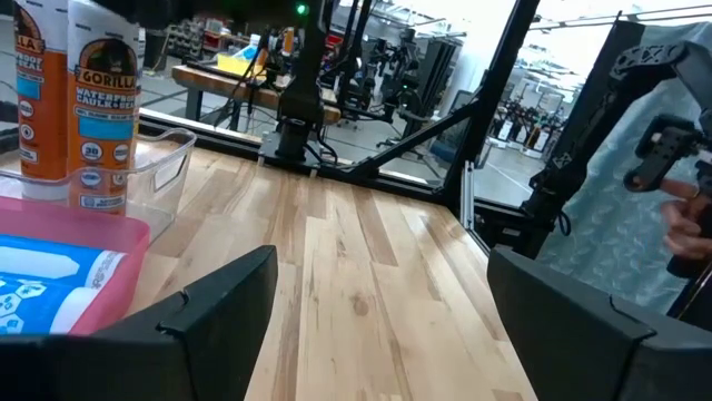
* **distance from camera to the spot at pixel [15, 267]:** 26.0 cm
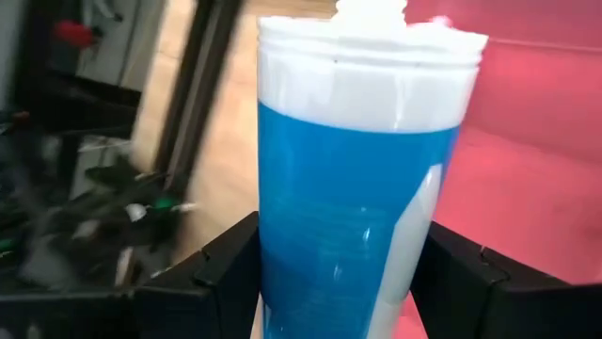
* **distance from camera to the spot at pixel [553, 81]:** 21.3 cm
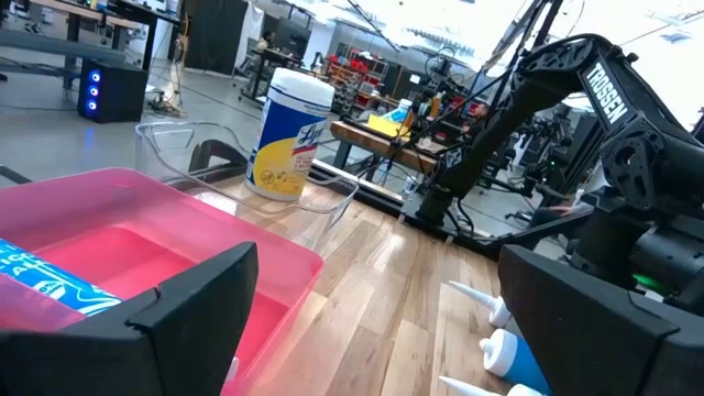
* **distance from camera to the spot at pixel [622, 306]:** 6.8 cm
